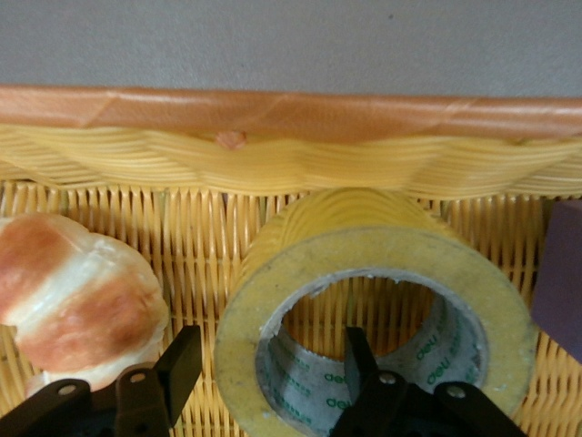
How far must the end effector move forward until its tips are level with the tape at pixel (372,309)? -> 1.5 centimeters
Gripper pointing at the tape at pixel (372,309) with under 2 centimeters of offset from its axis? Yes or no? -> no
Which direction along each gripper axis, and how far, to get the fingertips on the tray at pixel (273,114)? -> right by 0.5 centimeters, up by 9.7 centimeters, back by 6.0 centimeters
